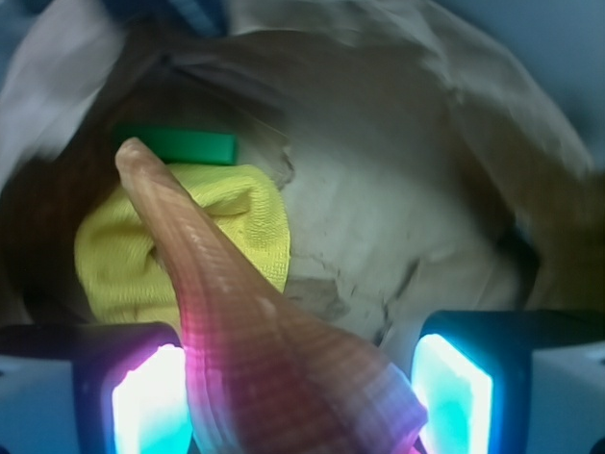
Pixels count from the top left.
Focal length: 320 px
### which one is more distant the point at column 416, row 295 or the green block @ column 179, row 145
the point at column 416, row 295

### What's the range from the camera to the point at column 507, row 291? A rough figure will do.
20 cm

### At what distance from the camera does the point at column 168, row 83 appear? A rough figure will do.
18 cm

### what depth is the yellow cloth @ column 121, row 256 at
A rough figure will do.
15 cm

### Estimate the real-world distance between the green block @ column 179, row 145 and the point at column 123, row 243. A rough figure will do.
6 cm

